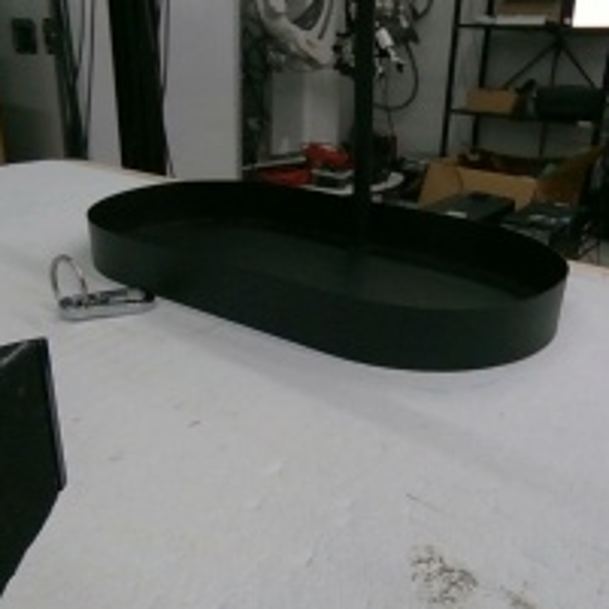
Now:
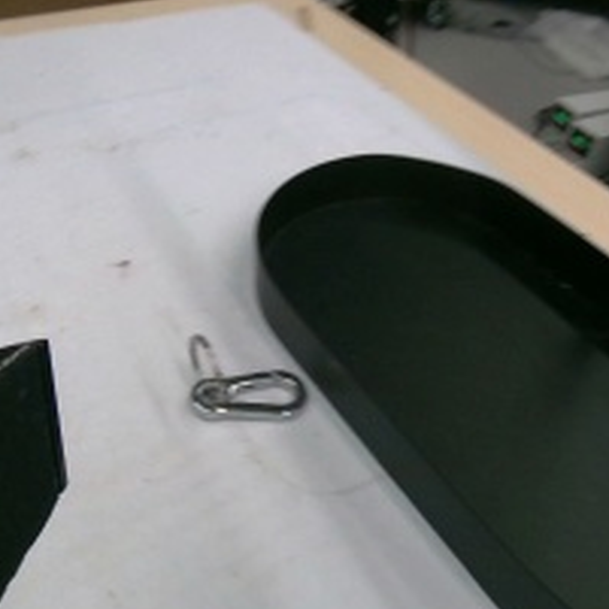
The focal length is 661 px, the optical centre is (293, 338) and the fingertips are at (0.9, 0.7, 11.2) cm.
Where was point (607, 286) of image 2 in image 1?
[353, 221]
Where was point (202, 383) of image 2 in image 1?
[66, 299]
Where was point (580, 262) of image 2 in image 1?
[327, 210]
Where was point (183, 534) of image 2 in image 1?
[75, 367]
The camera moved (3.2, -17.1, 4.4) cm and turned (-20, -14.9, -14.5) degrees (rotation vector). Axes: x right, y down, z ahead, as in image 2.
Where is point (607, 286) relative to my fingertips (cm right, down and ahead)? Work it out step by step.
Same point in image 1: (353, 221)
Lens distortion: small
Corrected for the turn = (353, 221) rotated by (20, 14.9, 14.5) degrees = (624, -13)
Shift in y = -13 − 286 = -299 px
Pixels from centre = -13 − 338 = -351 px
Depth = (focal length × move down − pixels from centre × move ahead) ÷ shift = (661 × (-17.1) − (-351) × 4.4) ÷ (-299) = (-11303.1 − (-1544.4)) ÷ (-299) = -9758.7 ÷ (-299) = 32.6 cm
Right of the camera = (x − centre x) × depth ÷ focal length = (607 − 293) × 32.6 ÷ 661 = 15.5 cm
Down from the camera = (y − centre y) × depth ÷ focal length = (286 − 338) × 32.6 ÷ 661 = -2.6 cm
Offset = (right, down, depth) − fingertips = (15.5, -2.6, 32.6) − (0.9, 0.7, 11.2) = (14.6, -3.3, 21.4) cm
Between the fingers? no
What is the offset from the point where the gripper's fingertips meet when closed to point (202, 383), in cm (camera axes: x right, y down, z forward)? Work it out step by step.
Same point in image 1: (66, 299)
Lens distortion: small
Corrected for the turn = (66, 299) rotated by (20, 14.9, 14.5) degrees = (281, 24)
Shift in y = 24 − 383 = -359 px
Pixels from centre = 24 − 338 = -314 px
Depth = (focal length × move down − pixels from centre × move ahead) ÷ shift = (661 × (-17.1) − (-314) × 4.4) ÷ (-359) = (-11303.1 − (-1381.6)) ÷ (-359) = -9921.5 ÷ (-359) = 27.6 cm
Right of the camera = (x − centre x) × depth ÷ focal length = (202 − 293) × 27.6 ÷ 661 = -3.8 cm
Down from the camera = (y − centre y) × depth ÷ focal length = (383 − 338) × 27.6 ÷ 661 = 1.9 cm
Offset = (right, down, depth) − fingertips = (-3.8, 1.9, 27.6) − (0.9, 0.7, 11.2) = (-4.7, 1.2, 16.4) cm
Between the fingers? no
